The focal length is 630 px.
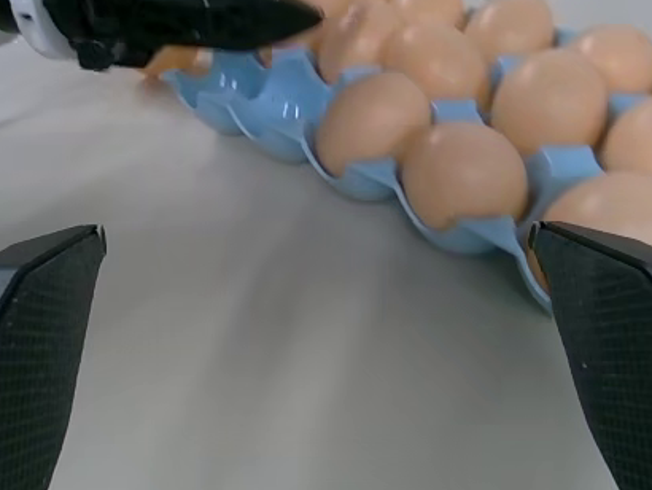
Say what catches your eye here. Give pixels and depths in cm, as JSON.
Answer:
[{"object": "moulded light-blue egg carton", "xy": [264, 101], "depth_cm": 29.1}]

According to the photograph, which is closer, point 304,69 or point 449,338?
point 449,338

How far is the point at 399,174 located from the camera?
8.95 inches

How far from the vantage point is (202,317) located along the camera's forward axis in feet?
0.734

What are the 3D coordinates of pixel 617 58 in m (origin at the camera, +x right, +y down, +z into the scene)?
(0.116, -0.074, 0.250)

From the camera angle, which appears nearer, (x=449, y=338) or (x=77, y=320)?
(x=77, y=320)

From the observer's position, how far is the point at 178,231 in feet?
0.852

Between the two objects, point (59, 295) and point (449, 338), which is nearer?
point (59, 295)

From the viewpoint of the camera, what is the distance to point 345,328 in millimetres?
217

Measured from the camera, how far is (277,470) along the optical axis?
7.09 inches

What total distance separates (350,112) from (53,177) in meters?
0.156

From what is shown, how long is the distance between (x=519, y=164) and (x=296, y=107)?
4.46 inches

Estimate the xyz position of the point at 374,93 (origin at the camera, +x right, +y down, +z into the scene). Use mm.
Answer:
(18, -57, 234)

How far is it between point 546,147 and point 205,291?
133 mm

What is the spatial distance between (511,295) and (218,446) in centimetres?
11.1

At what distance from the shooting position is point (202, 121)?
0.995 feet

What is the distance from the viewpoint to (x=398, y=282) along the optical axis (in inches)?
9.12

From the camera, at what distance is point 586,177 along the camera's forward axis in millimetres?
214
